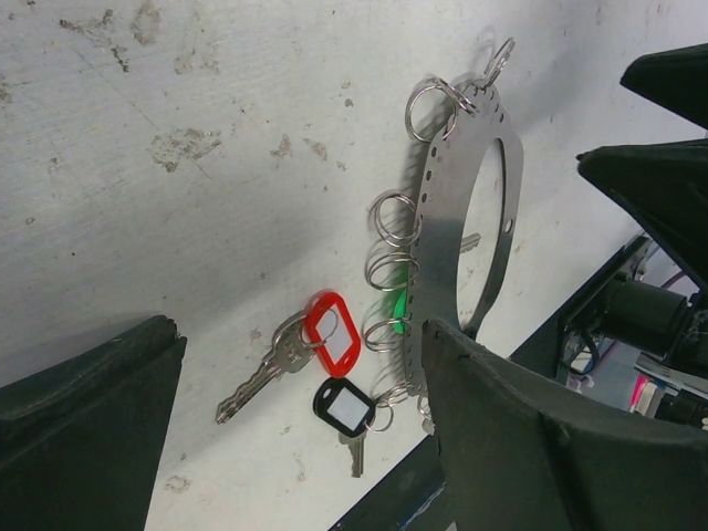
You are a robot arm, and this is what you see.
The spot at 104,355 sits 10.1 cm from the camera.
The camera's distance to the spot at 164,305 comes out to 14.5 cm.
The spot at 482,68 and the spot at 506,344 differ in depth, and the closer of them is the spot at 482,68.
